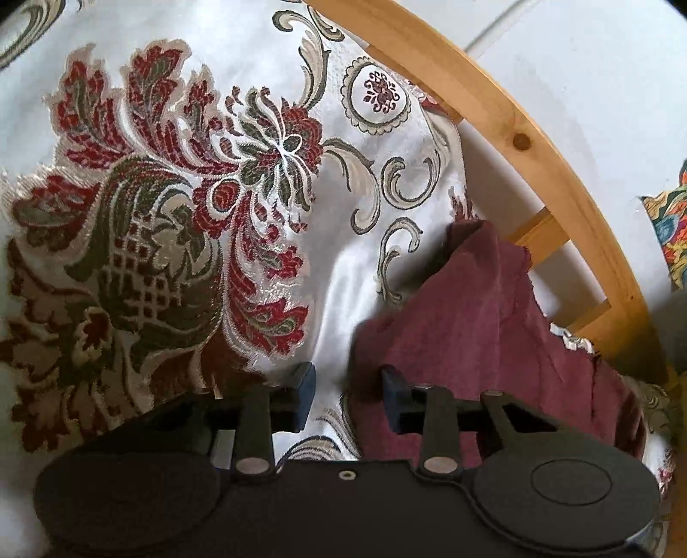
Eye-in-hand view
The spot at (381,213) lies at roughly 23.0 cm from the camera.
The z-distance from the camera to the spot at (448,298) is 19.8 cm.
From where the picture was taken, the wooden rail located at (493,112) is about 26.0 cm away.
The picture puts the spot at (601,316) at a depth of 36.2 cm.
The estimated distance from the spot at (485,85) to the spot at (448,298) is 22.8 cm.
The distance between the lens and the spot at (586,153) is 30.3 cm.
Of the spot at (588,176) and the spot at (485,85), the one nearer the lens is the spot at (485,85).
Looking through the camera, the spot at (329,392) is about 16.1 cm away.
